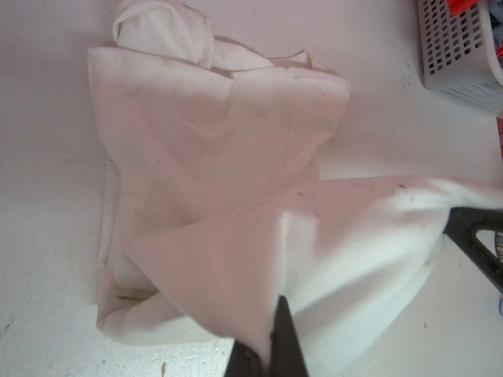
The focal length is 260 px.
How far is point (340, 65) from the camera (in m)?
0.339
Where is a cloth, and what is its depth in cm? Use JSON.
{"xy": [214, 134], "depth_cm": 24.3}
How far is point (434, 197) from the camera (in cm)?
15.1
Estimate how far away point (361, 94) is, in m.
0.351
